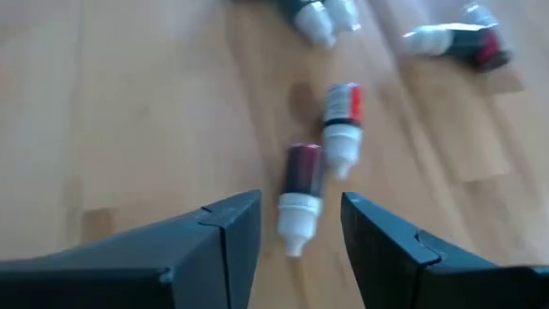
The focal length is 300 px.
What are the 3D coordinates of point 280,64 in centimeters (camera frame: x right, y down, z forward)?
(0.4, -5.3, 17.5)

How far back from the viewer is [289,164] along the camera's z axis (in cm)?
13.8

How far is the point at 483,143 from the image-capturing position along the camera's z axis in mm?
174

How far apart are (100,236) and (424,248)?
125mm

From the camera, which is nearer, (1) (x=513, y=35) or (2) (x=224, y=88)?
(2) (x=224, y=88)

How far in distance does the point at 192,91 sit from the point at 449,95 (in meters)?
0.153

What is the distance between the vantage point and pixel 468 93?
0.187 meters

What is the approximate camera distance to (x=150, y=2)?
0.590ft

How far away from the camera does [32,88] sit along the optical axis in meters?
0.150

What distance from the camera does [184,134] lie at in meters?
0.151

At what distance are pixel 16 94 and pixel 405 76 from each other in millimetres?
211

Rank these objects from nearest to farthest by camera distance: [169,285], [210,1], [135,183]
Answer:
[169,285] → [135,183] → [210,1]

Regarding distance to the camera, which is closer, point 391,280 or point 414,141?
point 391,280

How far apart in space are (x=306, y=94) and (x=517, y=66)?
6.01 inches

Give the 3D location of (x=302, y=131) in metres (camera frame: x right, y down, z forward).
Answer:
(0.015, -0.012, 0.161)

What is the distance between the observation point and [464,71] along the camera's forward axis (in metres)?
0.193

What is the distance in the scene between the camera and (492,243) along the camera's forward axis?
0.496 feet

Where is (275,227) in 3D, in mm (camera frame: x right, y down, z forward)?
(1, 33, 140)

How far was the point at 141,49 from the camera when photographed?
6.56 inches

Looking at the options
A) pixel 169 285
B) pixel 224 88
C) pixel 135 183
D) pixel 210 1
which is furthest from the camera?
pixel 210 1

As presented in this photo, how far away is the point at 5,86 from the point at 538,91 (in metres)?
0.310

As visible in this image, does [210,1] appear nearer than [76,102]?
No

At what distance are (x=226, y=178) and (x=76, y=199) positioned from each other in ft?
0.216
